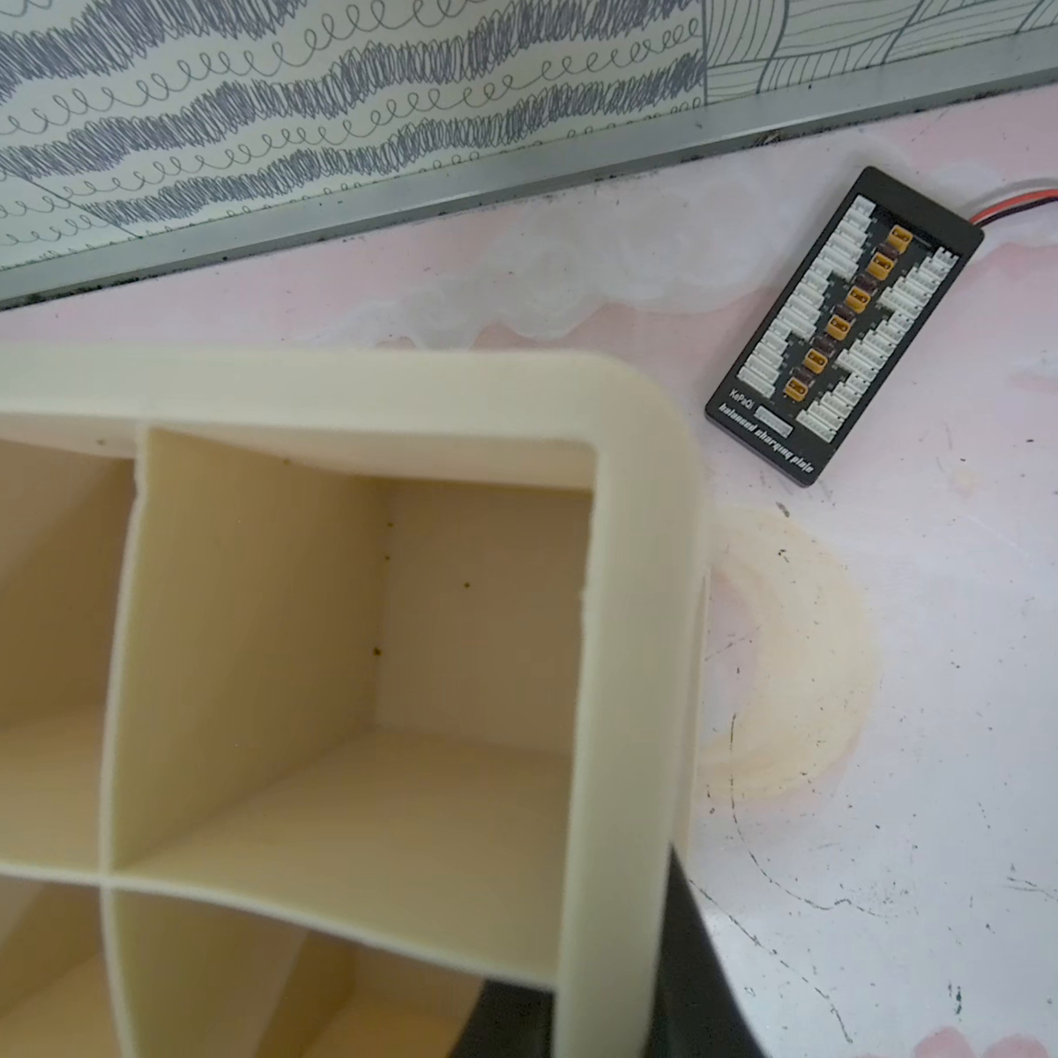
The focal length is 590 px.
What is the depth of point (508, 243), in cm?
36.0
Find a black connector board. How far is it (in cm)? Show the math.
Location: (892, 251)
Edge pixels: (787, 285), (898, 361)
Span in pixels = sqrt((898 - 787)^2 + (361 - 285)^2) = 135 px
Physical span ≈ 6.6 cm
Distance from the camera = focal length * physical span / span in pixels = 590 * 6.6 / 135 = 28.8 cm
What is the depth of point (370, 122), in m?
0.34
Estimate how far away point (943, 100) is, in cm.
32.5
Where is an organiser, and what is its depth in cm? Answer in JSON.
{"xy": [116, 721], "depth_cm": 8.6}
